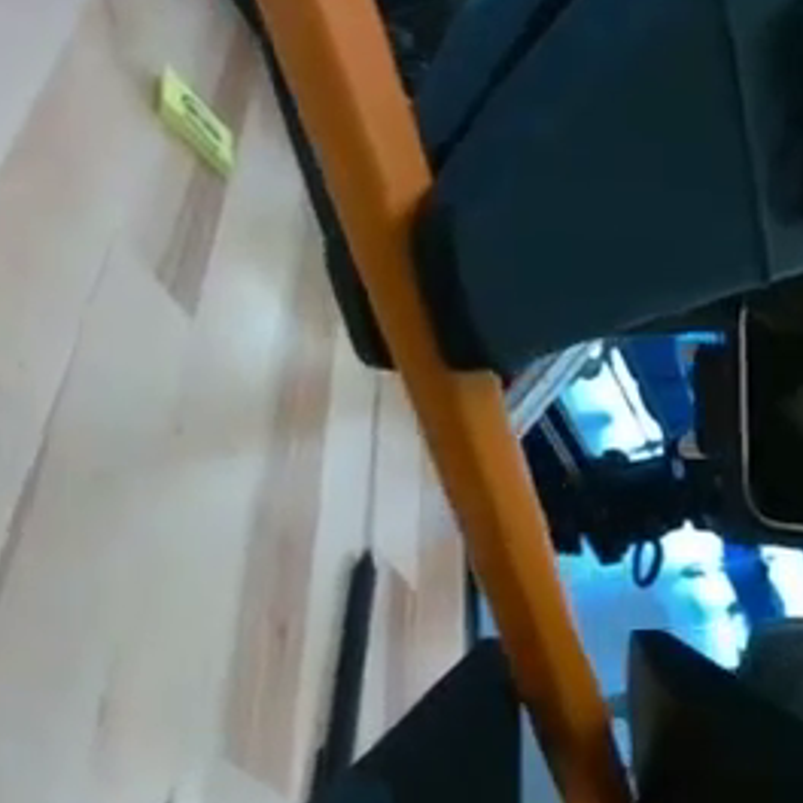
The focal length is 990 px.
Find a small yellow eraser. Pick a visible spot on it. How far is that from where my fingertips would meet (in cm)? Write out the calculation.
Where the fingertips would meet: at (569, 678), depth ~ 11.0 cm
Small yellow eraser: at (187, 114), depth ~ 40.0 cm
Forward = object depth - fingertip depth = 40.0 - 11.0 = 29.0 cm
Right of the fingertips ~ -12.9 cm
Down from the fingertips ~ -17.9 cm
Straight-line distance = sqrt(forward**2 + right**2 + down**2) = sqrt(29.0**2 + (-12.9)**2 + (-17.9)**2) = 36.4 cm
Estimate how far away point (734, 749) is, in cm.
7.5
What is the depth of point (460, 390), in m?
0.077
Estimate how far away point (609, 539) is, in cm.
84.1
